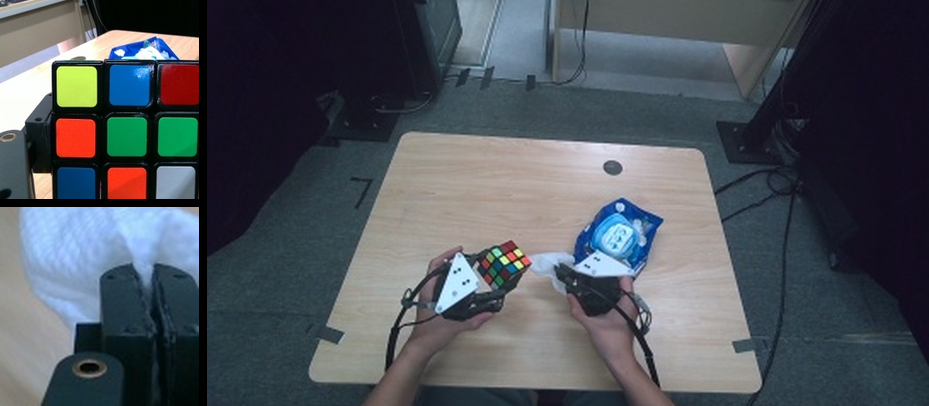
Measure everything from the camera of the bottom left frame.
From the crumpled white wipe at (x=86, y=237) to the spot at pixel (x=112, y=356) it is fifty-one millimetres.
A straight line from the spot at pixel (x=135, y=272) to the spot at pixel (x=47, y=364) would be one hundred millimetres long.
The camera sees the crumpled white wipe at (x=86, y=237) at a depth of one hundred eighteen millimetres.
The scene depth at the spot at pixel (x=133, y=350) is seventy-five millimetres.
Between the spot at pixel (x=67, y=352) and the spot at pixel (x=112, y=356), the one that comes first in depth is the spot at pixel (x=112, y=356).
The distance between the lens and the spot at pixel (x=143, y=364) is seventy-six millimetres.
